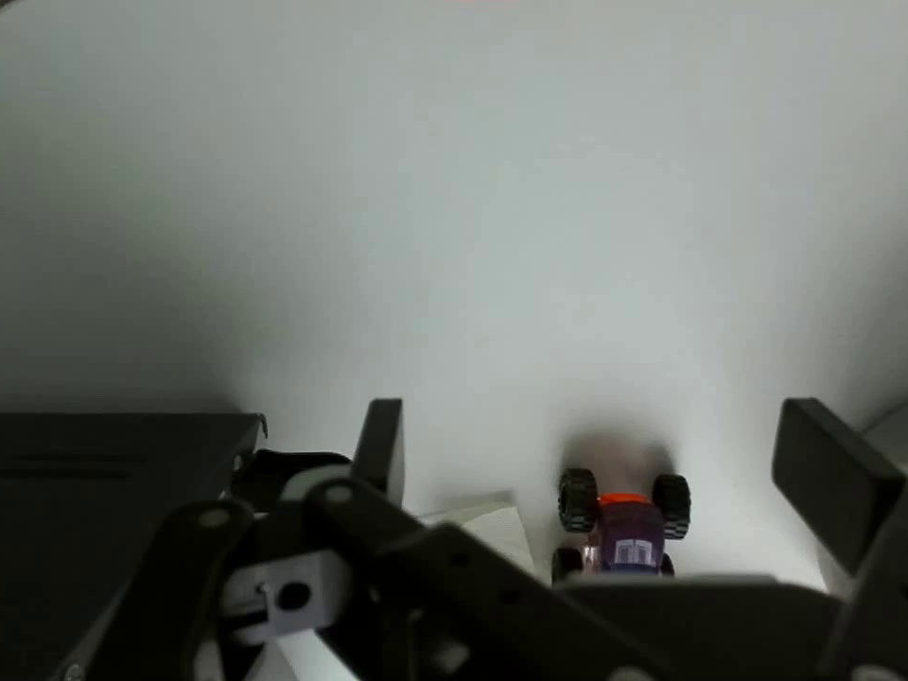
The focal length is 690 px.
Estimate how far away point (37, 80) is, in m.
0.265
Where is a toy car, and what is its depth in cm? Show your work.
Location: (624, 521)
Opposite edges: (562, 525), (686, 533)
Size in the image = sqrt((686 - 562)**2 + (533 - 525)**2) = 124 px
Actual size ~ 5.2 cm
Distance from the camera = focal length * actual size / size in the image = 690 * 5.2 / 124 = 28.9 cm
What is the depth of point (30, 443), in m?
0.252
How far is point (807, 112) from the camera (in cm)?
25.3
